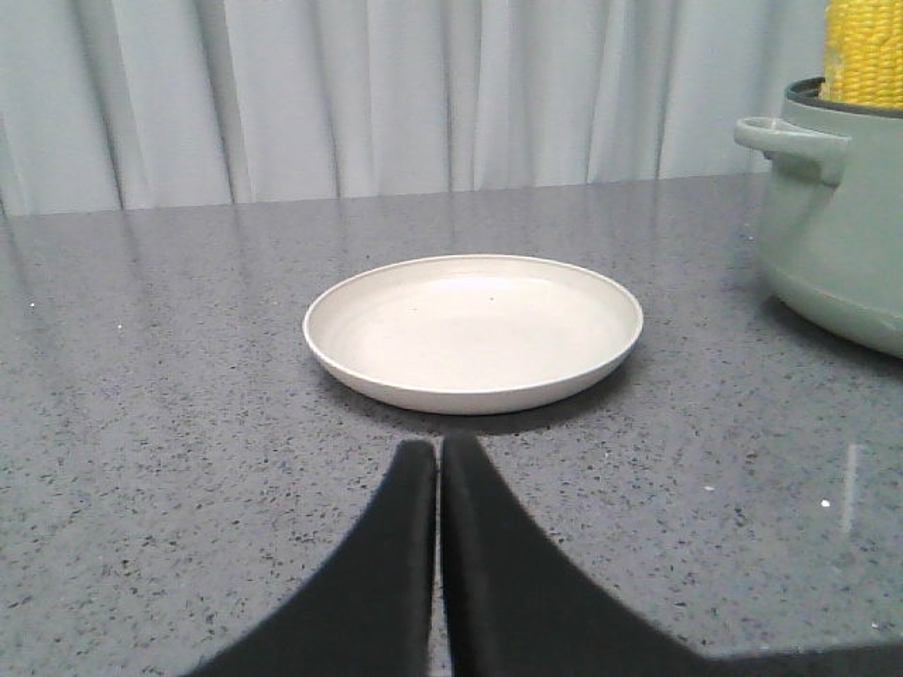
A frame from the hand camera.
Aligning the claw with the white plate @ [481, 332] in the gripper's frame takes 1.4 in right and 4.0 in down.
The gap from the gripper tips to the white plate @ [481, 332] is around 12.6 in.
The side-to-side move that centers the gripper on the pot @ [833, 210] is 8.5 in right.
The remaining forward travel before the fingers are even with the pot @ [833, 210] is 10.3 in.
